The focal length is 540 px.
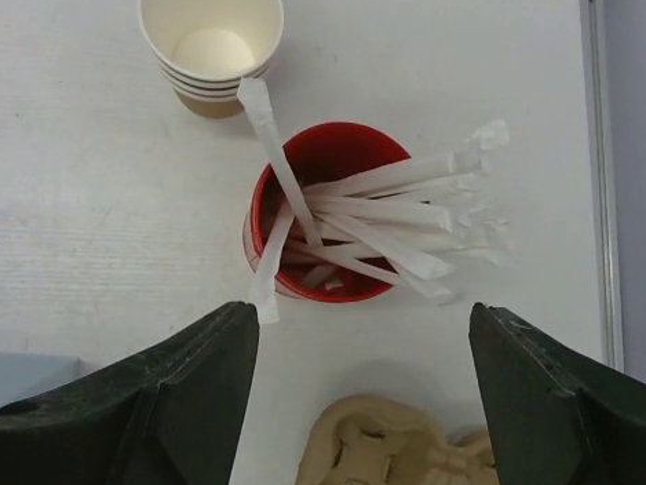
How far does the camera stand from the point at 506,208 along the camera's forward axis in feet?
1.63

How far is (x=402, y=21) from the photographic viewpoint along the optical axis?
0.49 metres

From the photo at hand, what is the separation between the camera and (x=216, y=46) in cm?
42.3

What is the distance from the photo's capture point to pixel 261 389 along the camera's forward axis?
44.8cm

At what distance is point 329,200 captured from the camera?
0.37 metres

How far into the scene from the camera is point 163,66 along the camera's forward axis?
0.34 metres

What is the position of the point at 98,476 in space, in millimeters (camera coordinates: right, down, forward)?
(-25, 26, 65)

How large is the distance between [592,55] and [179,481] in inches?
23.46

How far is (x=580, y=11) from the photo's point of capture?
54.1 centimetres

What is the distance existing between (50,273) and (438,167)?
30.9cm

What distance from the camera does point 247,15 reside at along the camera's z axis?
384 millimetres

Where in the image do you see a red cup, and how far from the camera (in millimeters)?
(327, 137), 333 millimeters

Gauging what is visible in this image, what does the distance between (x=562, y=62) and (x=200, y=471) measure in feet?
1.78

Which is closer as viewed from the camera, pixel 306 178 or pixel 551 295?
pixel 306 178

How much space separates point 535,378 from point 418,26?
46.6 cm

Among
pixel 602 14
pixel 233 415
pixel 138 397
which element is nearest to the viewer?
pixel 138 397

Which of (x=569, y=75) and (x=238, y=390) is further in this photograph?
(x=569, y=75)

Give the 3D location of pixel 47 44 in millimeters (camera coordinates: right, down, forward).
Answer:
(-219, -158, 438)
